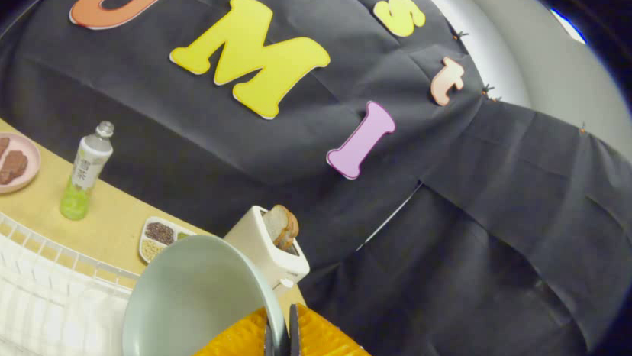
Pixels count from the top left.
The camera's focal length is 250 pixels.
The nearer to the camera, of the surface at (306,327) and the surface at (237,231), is the surface at (306,327).
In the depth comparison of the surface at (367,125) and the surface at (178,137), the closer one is the surface at (178,137).
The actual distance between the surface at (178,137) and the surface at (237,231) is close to 330 mm.
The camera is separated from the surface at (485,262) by 648 mm.
